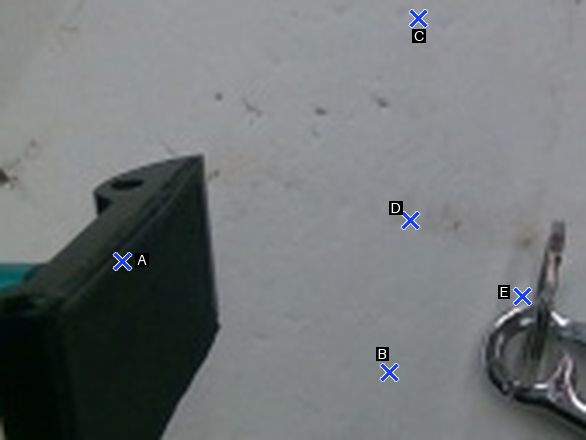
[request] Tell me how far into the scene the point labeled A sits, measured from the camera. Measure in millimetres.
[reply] 82
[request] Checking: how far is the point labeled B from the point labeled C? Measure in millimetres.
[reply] 83
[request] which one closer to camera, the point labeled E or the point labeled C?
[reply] point labeled E
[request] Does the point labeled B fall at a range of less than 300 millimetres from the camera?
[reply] Yes.
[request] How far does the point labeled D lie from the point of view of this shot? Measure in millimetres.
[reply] 159
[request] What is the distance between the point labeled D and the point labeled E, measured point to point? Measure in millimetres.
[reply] 28
